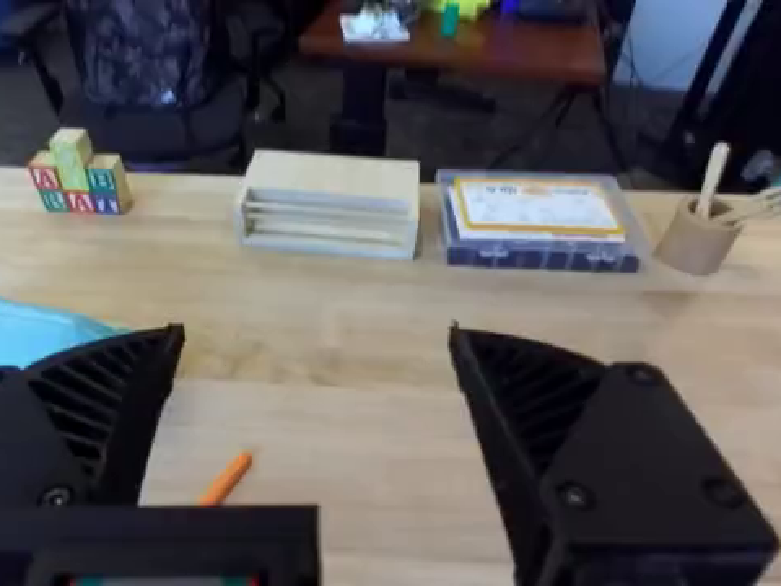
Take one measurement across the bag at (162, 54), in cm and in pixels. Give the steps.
True span: about 36.3 cm
Endpoints: (82, 54), (207, 54)
Apparent span = 207 - 82 = 125 px
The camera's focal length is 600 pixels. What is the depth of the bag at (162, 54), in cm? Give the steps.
Distance from the camera = focal length * true span / apparent span = 600 * 36.3 / 125 = 174.2 cm
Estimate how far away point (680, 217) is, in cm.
57.5
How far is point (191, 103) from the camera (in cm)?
172.1
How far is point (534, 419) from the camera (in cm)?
13.3
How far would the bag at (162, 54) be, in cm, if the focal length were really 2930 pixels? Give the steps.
Distance from the camera = focal length * true span / apparent span = 2930 * 36.3 / 125 = 850.9 cm
